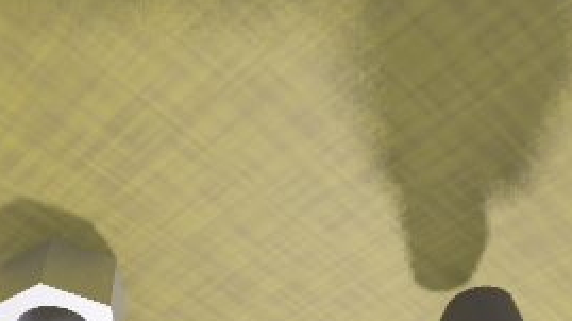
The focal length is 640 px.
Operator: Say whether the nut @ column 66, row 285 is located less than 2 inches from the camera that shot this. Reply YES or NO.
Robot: NO
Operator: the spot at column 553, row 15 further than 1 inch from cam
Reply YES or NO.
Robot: YES
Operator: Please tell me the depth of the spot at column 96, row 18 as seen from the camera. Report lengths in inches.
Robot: about 3.0 inches
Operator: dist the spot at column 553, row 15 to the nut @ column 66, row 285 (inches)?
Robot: about 2.9 inches
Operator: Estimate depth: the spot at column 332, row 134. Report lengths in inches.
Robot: about 3.6 inches
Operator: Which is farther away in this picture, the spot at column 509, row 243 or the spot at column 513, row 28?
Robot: the spot at column 509, row 243
